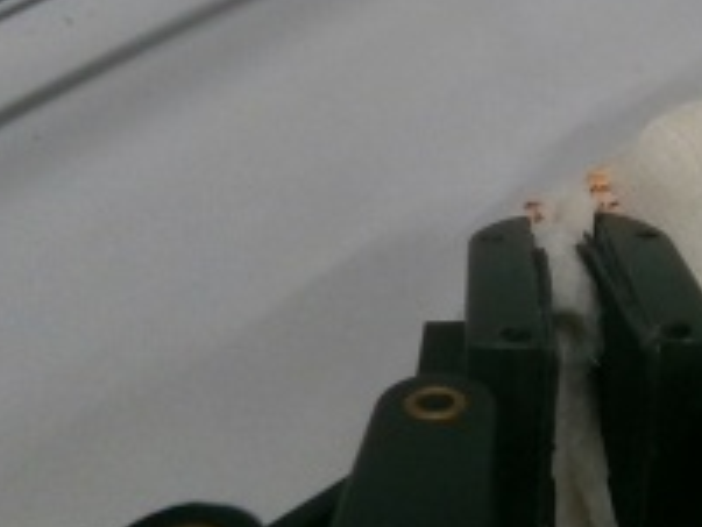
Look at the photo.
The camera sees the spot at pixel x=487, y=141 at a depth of 5.0 inches.
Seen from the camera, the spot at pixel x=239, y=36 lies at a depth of 5.4 inches.
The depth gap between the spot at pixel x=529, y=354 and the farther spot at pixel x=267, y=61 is 2.6 inches.
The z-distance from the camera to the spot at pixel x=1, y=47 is 5.4 inches.
